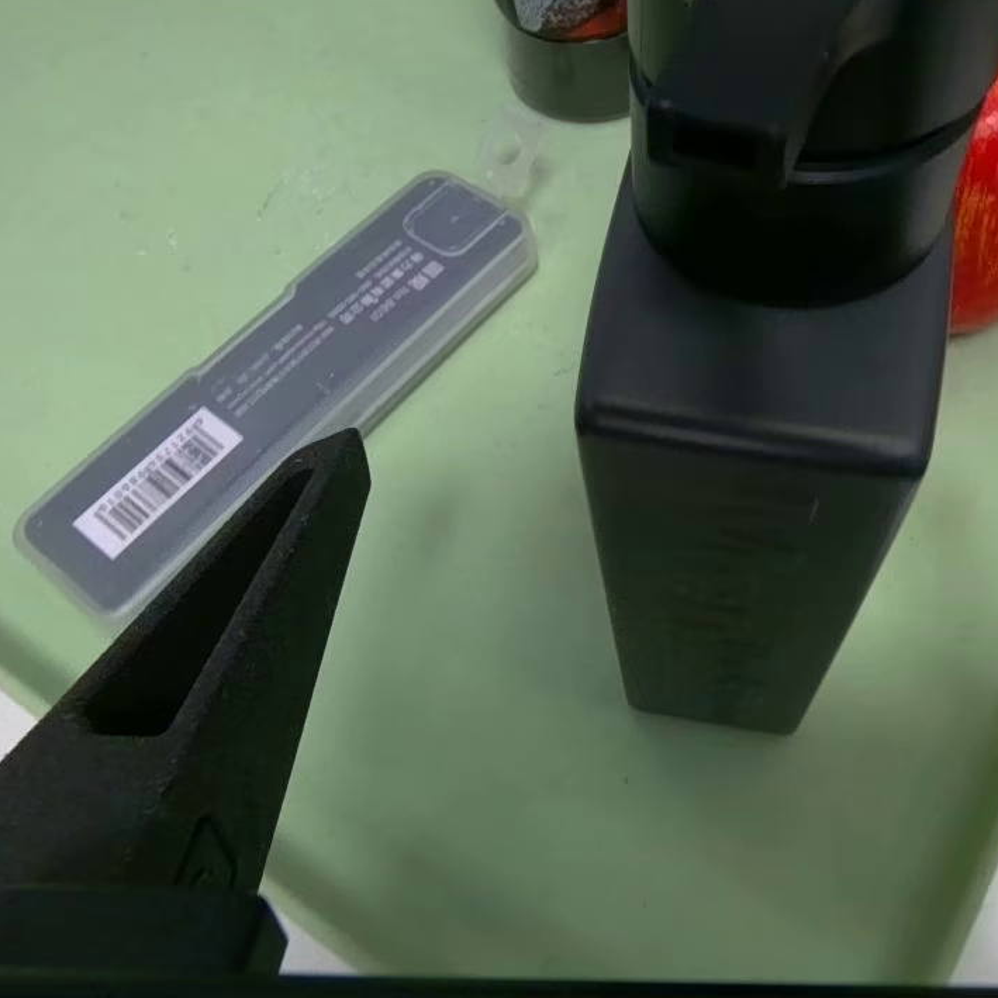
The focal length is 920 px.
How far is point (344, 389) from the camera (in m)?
0.19
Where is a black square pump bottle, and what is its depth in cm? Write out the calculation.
Pixel: (774, 275)
Edges: (589, 320), (942, 364)
Size in pixels = √((942 − 589)² + (364 − 320)²) = 356 px
Physical size ≈ 3.3 cm
Depth = focal length × physical size ÷ size in pixels = 920 × 3.3 ÷ 356 = 8.5 cm
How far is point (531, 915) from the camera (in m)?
0.16
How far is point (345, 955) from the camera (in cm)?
15.4
